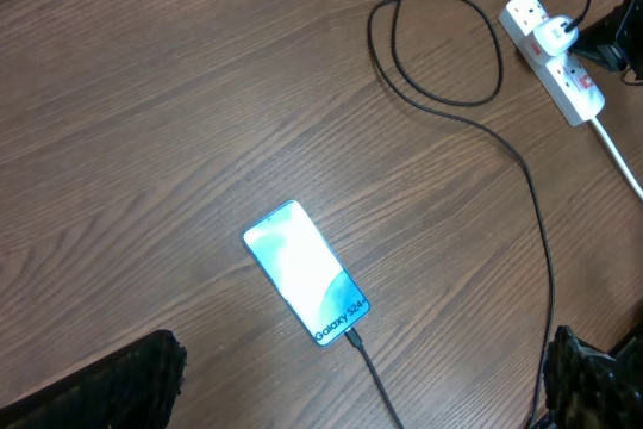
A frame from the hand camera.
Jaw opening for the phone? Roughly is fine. ~7 cm
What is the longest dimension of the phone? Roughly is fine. ~16 cm
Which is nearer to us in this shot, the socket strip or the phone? the phone
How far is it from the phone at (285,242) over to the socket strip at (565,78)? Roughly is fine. ~46 cm
